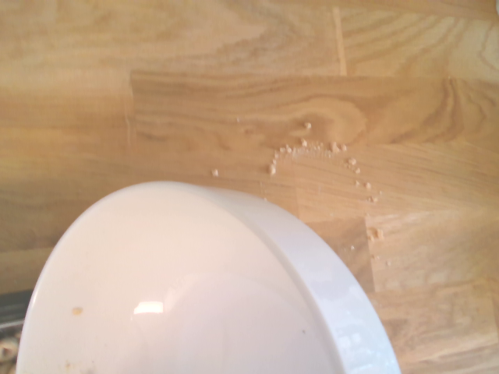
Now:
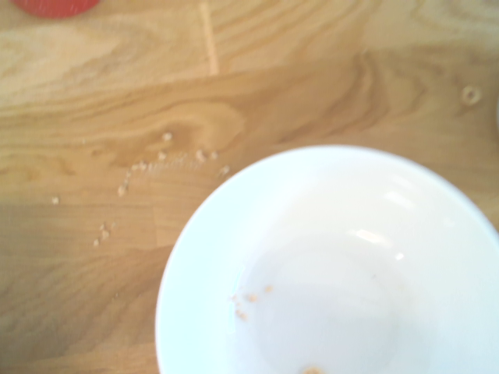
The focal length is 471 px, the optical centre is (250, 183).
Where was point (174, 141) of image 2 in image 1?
[312, 130]
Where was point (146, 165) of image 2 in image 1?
[291, 149]
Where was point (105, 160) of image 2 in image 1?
[256, 139]
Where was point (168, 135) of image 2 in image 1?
[309, 125]
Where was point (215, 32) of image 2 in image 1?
[344, 37]
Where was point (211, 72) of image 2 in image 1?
[341, 72]
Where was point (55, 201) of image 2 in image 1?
[215, 173]
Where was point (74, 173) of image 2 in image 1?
[229, 148]
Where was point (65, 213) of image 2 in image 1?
[223, 185]
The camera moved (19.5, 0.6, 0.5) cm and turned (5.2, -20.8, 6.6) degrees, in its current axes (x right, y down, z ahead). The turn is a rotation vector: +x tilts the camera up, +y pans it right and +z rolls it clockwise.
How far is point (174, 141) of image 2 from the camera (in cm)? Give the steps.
Same point in image 1: (312, 130)
Lens distortion: small
With the camera's turn undone = (312, 130) rotated by (-5.2, 20.8, -6.6) degrees = (497, 151)
Shift in x = 497 - 174 = 323 px
Pixels from centre = 497 - 250 = 247 px
Depth = (focal length · move right - pixels from centre · move ahead) / shift = (471 · 19.5 - 247 · 0.5) / 323 = (9184.5 - 123.5) / 323 = 9061 / 323 = 28.1 cm
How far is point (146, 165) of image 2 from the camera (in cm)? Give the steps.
Same point in image 1: (291, 149)
Lens distortion: small
With the camera's turn undone = (291, 149) rotated by (-5.2, 20.8, -6.6) degrees = (474, 175)
Shift in x = 474 - 146 = 328 px
Pixels from centre = 474 - 250 = 224 px
Depth = (focal length · move right - pixels from centre · move ahead) / shift = (471 · 19.5 - 224 · 0.5) / 328 = (9184.5 - 112) / 328 = 9072.5 / 328 = 27.7 cm
